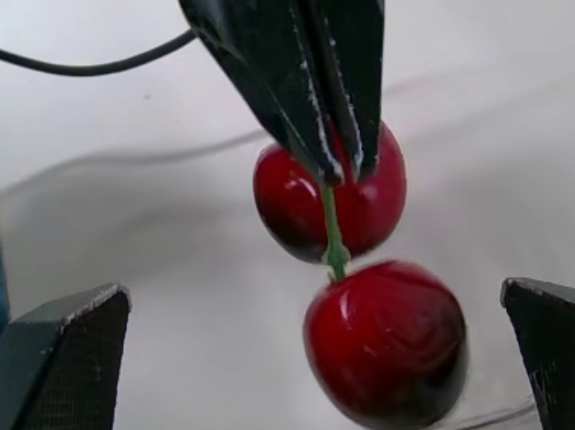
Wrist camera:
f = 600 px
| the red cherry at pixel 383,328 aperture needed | 24mm |
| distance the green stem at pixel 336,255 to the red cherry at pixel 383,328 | 23mm |
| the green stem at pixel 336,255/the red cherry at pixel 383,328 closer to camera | the red cherry |
